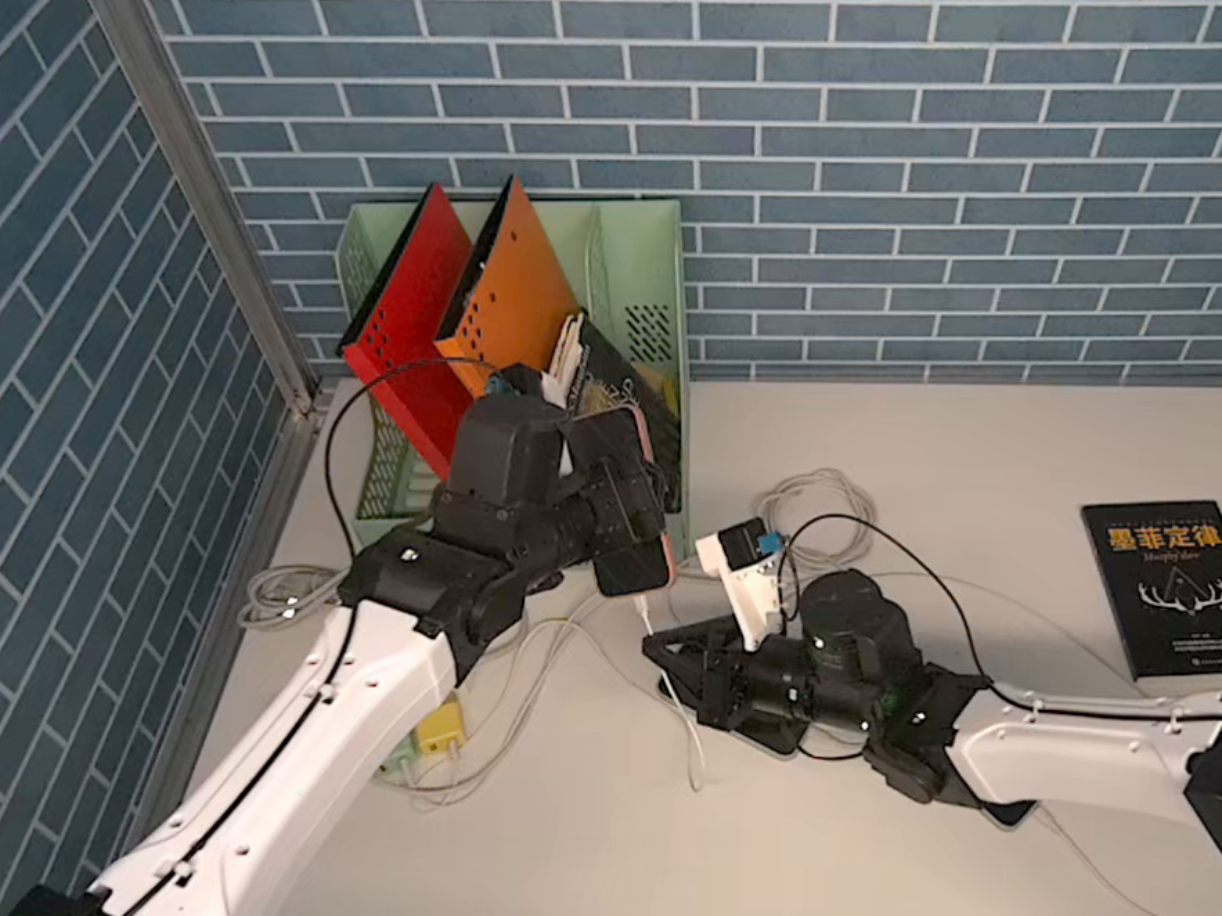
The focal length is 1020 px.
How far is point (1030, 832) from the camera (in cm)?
89.2
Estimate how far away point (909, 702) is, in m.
0.708
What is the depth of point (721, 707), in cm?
73.2
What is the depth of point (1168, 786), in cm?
51.8
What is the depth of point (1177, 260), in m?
1.135
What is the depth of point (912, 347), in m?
1.238
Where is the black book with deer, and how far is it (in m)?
(1185, 552), 1.062 m
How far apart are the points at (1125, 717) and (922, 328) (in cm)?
71.7
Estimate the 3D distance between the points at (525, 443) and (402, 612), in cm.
12.1
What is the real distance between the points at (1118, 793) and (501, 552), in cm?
37.3
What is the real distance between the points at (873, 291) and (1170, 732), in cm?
72.1
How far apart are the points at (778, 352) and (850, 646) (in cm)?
63.3
